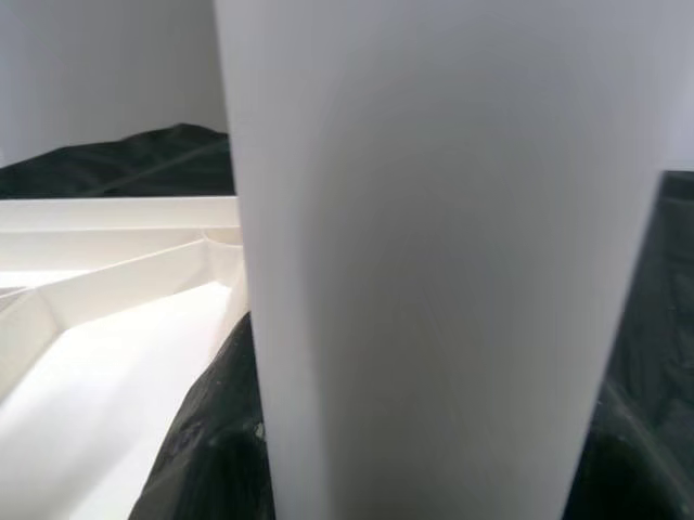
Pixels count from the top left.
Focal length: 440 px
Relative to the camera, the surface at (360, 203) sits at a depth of 50 mm.
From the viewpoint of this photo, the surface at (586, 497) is 60 mm away.
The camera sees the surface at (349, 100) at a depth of 48 mm.
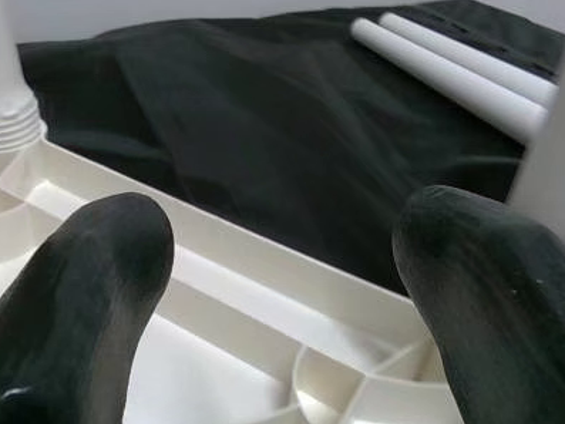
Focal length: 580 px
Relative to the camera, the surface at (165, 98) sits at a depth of 480 mm.
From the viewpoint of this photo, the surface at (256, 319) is 260 mm away.
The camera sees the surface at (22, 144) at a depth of 338 mm.
